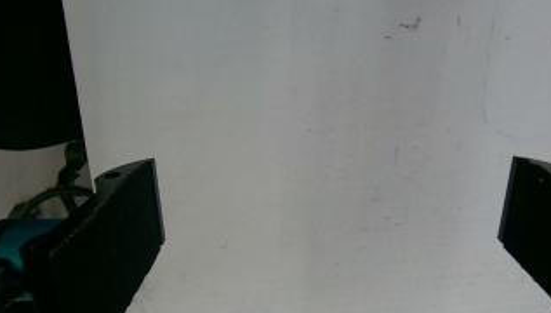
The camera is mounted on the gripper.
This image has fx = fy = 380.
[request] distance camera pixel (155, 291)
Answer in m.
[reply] 0.333 meters
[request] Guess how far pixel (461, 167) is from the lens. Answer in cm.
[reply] 29.7 centimeters
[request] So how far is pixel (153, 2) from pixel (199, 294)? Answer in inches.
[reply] 9.4 inches
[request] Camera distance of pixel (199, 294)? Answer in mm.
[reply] 334 millimeters
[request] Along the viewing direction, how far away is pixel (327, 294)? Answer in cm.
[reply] 33.4 centimeters
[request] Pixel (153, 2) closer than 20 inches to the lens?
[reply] Yes
